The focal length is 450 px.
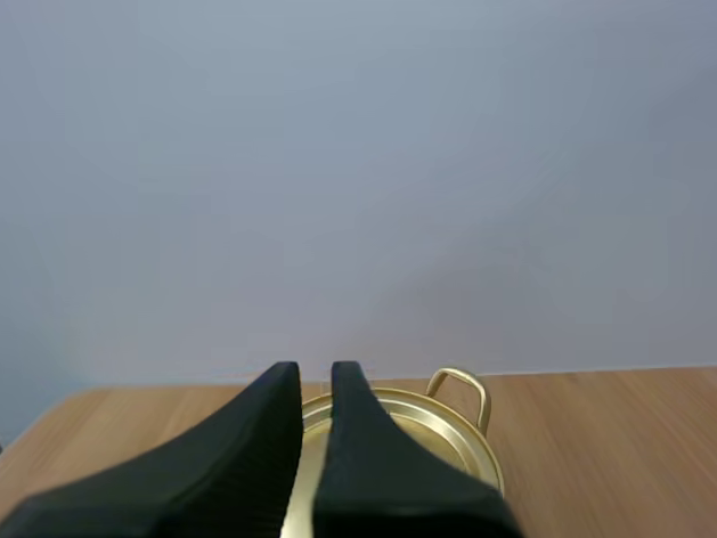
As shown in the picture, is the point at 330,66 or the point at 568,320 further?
the point at 568,320

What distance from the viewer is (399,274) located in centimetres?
42.7

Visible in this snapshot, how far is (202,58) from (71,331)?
31.5 centimetres

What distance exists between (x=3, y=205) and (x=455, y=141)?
41.3 cm

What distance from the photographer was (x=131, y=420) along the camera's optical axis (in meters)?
0.441

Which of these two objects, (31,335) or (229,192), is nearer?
(229,192)

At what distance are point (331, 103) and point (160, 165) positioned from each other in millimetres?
161

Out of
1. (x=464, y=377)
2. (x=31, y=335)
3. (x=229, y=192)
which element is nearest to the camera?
(x=464, y=377)

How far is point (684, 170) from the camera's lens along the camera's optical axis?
0.379 meters

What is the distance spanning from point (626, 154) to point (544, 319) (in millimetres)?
170

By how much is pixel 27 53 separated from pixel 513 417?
0.515 meters

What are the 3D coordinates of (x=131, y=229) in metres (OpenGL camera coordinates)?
(-0.213, 0.037, -0.417)

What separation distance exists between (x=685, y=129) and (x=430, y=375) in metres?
0.324

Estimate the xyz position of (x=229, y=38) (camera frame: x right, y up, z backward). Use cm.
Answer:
(-10.1, 18.1, -34.6)

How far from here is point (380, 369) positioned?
1.550ft

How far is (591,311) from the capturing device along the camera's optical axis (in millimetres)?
437

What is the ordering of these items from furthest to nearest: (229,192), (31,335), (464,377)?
1. (31,335)
2. (229,192)
3. (464,377)

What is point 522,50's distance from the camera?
344 millimetres

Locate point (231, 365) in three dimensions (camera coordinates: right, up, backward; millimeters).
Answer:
(-136, -104, -479)

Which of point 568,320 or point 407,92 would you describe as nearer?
point 407,92

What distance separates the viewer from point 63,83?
0.363m

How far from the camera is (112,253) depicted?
0.428 m

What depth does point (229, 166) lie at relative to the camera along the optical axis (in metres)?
0.389
